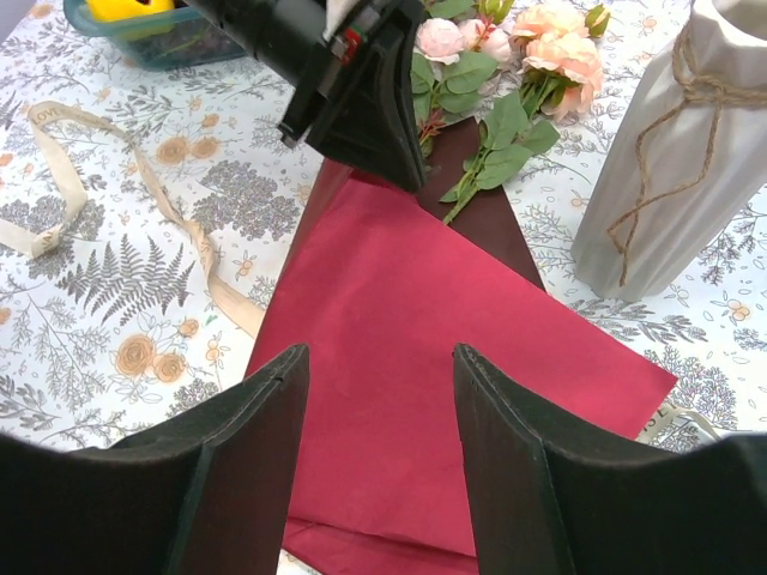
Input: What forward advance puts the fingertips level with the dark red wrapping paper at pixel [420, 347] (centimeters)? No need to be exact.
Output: It's 11 centimeters.
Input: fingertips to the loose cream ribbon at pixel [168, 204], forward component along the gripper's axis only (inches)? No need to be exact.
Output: Roughly 12 inches ahead of the tips.
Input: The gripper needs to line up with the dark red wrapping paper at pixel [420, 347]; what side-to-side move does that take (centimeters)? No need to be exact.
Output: About 3 centimeters right, I think.
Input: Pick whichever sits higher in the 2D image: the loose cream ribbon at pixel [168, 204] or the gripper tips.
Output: The loose cream ribbon at pixel [168, 204] is higher in the 2D image.
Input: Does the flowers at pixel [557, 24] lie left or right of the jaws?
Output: Hmm, right.
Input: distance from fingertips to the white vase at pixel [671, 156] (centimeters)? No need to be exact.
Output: Distance is 18 centimeters.
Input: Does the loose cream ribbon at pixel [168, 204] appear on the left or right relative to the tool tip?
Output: Pretty sure it's left.
